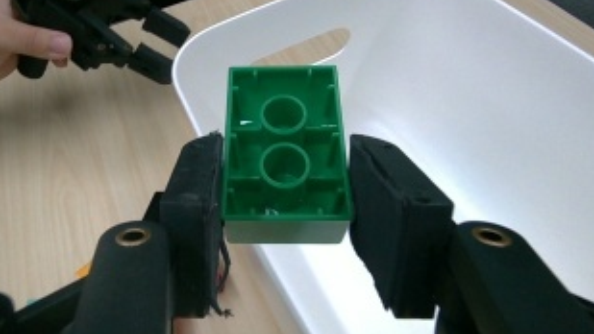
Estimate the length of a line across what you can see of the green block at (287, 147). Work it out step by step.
True size ≈ 4.7 cm
Edge pixels: (287, 66), (287, 242)
Size in pixels = 242 - 66 = 176 px
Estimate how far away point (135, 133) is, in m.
0.39
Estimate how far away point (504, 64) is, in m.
0.24
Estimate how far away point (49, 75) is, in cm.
44.3
